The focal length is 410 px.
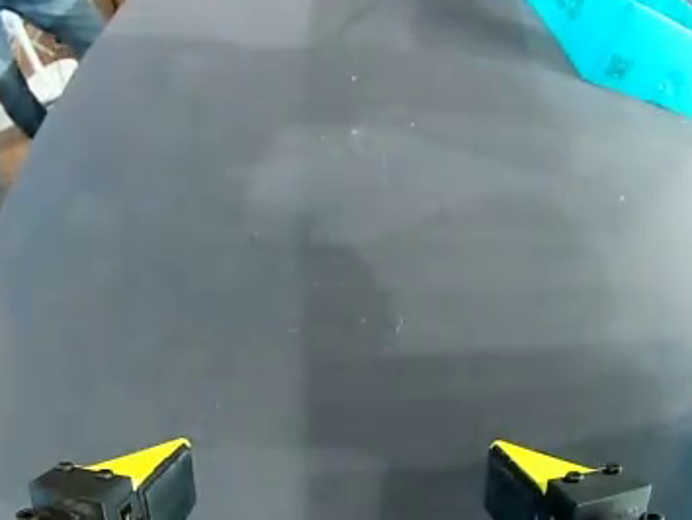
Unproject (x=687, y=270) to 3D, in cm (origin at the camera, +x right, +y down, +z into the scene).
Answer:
(34.5, 0.1, 31.0)

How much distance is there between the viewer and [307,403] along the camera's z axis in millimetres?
237

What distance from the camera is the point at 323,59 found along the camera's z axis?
40.0 centimetres

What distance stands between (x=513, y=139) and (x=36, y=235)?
0.443 metres

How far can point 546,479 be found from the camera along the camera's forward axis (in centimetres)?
7.1

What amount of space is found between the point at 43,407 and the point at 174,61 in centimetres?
37.2

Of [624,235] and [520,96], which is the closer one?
[624,235]

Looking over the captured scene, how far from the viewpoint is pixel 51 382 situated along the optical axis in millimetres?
227

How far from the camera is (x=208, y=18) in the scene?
0.445 metres

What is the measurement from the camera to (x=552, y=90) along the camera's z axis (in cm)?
41.4

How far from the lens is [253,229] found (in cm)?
29.3

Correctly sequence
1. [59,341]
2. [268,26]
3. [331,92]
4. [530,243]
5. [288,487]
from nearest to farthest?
1. [288,487]
2. [59,341]
3. [530,243]
4. [331,92]
5. [268,26]

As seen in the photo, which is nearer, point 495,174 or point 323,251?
point 323,251

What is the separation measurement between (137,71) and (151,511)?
459 mm

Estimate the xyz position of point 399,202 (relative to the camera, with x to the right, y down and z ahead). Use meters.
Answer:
(0.041, -0.045, 0.313)

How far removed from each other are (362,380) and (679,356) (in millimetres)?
284

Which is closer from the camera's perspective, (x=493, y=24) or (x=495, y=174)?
(x=495, y=174)

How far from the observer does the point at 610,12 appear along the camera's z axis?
36.0cm

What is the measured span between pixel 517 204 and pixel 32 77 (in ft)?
7.053

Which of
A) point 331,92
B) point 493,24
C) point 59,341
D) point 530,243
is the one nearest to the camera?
point 59,341

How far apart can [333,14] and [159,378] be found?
455mm

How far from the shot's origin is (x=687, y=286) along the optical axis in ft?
0.986

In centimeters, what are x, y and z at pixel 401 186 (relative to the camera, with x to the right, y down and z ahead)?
(4.4, -5.8, 32.1)
